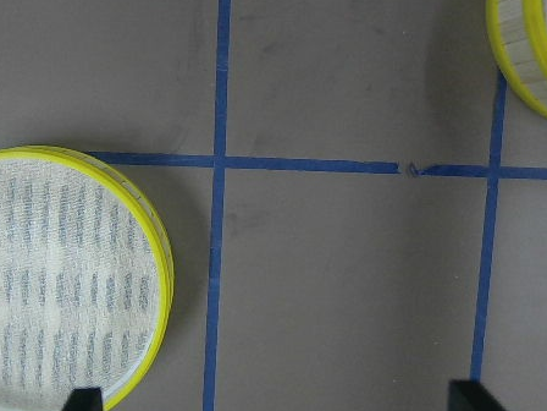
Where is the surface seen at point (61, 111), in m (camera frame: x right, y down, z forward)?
(-0.177, -0.078, 0.458)

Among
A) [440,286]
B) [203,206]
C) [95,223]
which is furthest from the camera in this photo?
[440,286]

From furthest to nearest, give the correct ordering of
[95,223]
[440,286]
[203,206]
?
1. [440,286]
2. [203,206]
3. [95,223]

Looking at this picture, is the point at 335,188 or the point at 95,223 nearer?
the point at 95,223

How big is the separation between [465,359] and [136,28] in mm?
407

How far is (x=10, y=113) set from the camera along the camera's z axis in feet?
1.490

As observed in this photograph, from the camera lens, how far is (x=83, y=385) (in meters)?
0.462

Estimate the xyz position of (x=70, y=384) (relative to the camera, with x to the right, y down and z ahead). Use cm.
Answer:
(-16.8, 14.8, 46.1)

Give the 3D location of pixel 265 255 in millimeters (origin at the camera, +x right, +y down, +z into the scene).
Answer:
(-7, 43, 492)

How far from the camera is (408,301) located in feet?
1.676

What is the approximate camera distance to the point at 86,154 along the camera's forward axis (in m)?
0.453

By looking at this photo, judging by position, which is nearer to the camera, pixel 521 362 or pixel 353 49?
pixel 353 49

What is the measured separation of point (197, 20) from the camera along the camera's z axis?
460mm

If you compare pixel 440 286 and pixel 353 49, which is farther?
pixel 440 286

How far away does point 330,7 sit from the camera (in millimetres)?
470

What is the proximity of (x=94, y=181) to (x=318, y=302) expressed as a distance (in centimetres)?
21.8

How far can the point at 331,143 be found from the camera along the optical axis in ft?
1.593

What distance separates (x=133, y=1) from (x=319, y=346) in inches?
13.21

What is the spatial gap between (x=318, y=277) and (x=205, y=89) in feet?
0.618

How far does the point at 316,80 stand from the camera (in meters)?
0.477

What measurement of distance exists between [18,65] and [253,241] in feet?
0.806

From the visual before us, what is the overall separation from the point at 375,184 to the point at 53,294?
285 mm

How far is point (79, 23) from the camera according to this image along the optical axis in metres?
0.451
